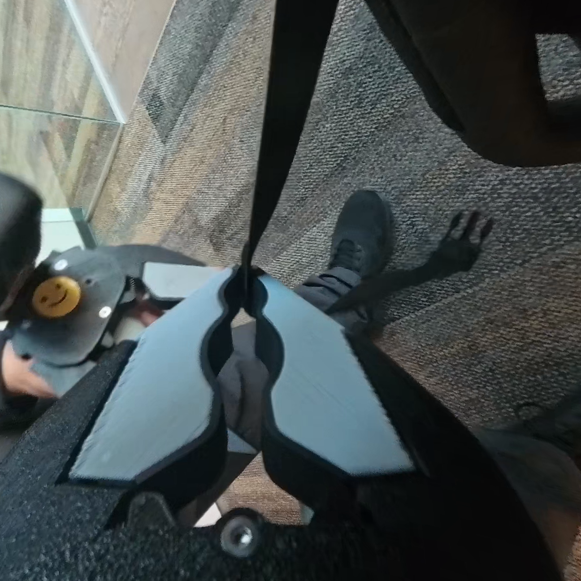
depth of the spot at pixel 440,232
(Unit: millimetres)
637 millimetres
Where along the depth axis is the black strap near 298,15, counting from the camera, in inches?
3.6 inches
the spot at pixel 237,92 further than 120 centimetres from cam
nope
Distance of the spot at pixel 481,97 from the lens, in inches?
6.0 inches
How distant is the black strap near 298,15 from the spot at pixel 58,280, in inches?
7.4 inches
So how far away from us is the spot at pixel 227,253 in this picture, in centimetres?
98.0 centimetres
